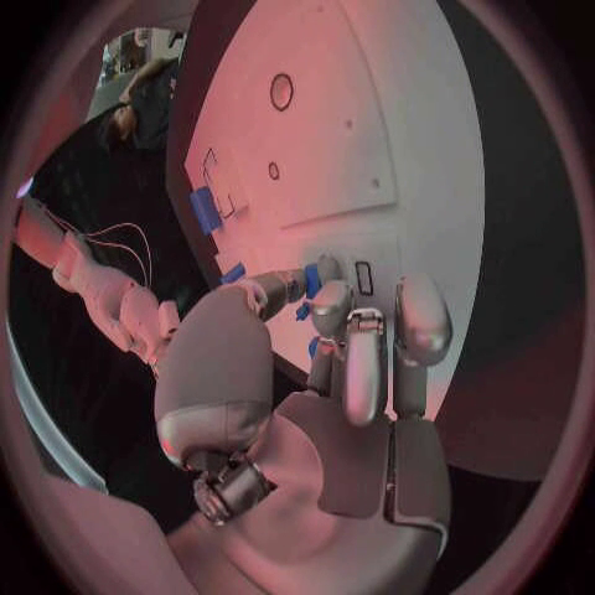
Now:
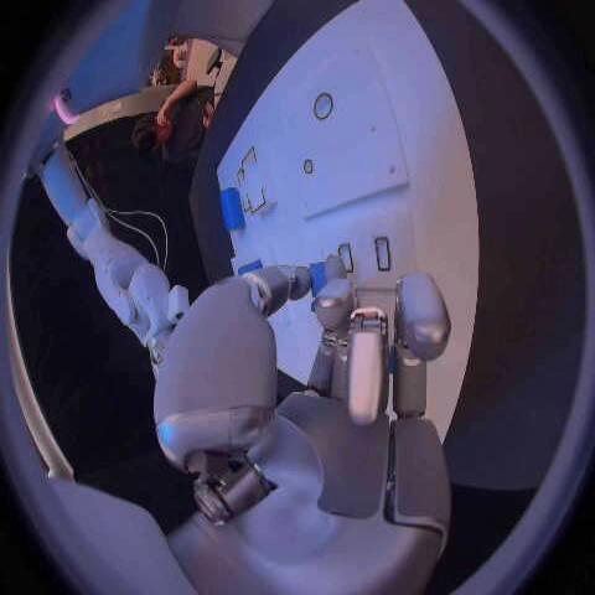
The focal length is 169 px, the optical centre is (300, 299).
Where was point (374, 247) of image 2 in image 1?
[355, 270]
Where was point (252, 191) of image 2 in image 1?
[220, 195]
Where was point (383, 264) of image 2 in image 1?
[365, 288]
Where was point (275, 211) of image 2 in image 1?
[249, 217]
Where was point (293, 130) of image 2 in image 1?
[251, 126]
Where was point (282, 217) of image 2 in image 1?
[256, 222]
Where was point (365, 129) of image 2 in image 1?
[338, 124]
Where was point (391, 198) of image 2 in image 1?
[375, 215]
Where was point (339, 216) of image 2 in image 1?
[315, 228]
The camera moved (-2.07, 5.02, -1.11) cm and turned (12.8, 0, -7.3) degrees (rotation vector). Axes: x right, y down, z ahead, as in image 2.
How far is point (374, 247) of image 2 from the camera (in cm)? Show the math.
In image 1: (355, 270)
Lens distortion: too large to triangulate
Depth by eye ≈ 13.4 cm
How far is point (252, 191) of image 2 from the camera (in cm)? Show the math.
In image 1: (220, 195)
Lens distortion: too large to triangulate
Depth by eye ≈ 20.9 cm
